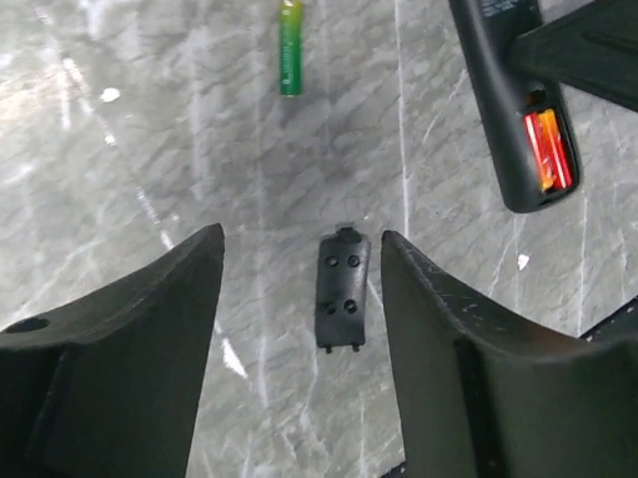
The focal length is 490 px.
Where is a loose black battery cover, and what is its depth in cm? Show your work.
Location: (342, 288)
Edge pixels: (338, 346), (345, 224)
Size in the image = √((345 - 338)² + (346 - 224)²) = 122 px
Physical size ≈ 6.4 cm
Distance = focal length · physical size / size in the image = 490 · 6.4 / 122 = 25.7 cm
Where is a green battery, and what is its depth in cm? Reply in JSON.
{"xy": [286, 46], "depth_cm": 22.4}
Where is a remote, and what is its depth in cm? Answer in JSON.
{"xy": [498, 29], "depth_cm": 24.7}
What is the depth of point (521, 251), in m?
0.29
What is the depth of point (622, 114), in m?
0.30
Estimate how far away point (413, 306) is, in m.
0.10
